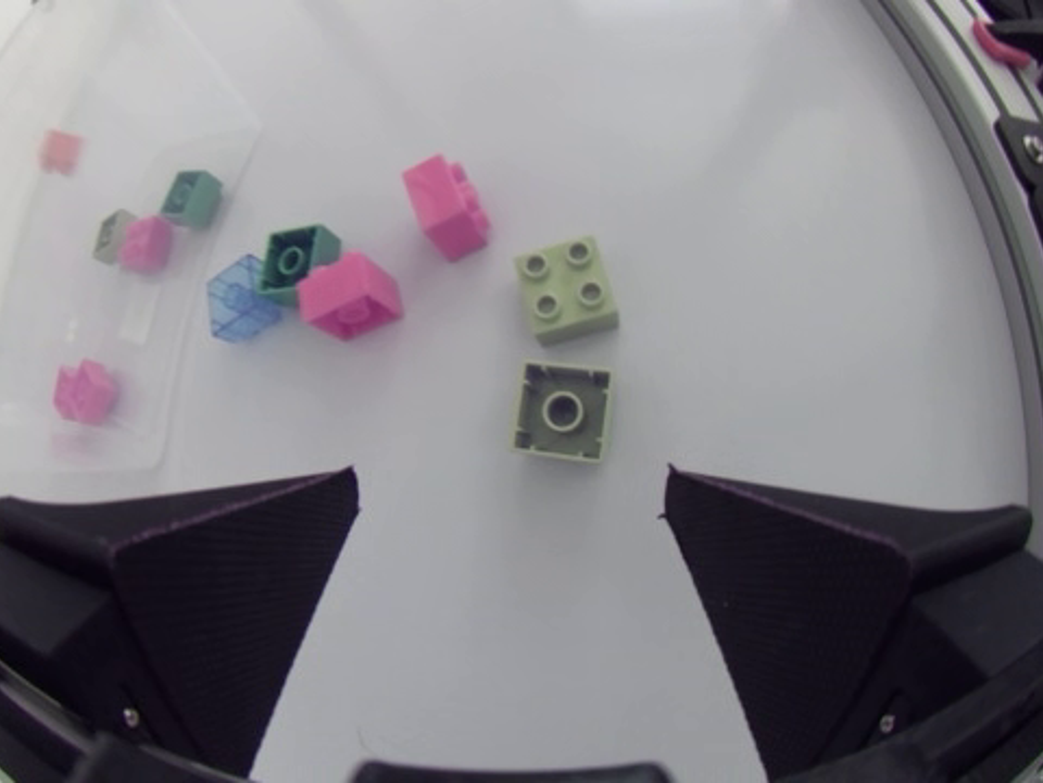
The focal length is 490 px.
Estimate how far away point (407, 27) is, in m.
0.258
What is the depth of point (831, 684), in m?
0.044
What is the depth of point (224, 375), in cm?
22.7
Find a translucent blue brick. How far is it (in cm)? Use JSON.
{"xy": [248, 314], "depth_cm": 20.6}
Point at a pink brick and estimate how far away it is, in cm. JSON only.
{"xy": [455, 225], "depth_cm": 18.8}
